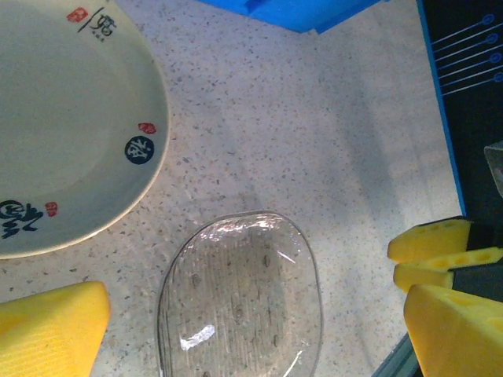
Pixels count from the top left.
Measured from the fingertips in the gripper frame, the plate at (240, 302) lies 1.1 centimeters to the left, 10.3 centimeters down and 9.3 centimeters forward.
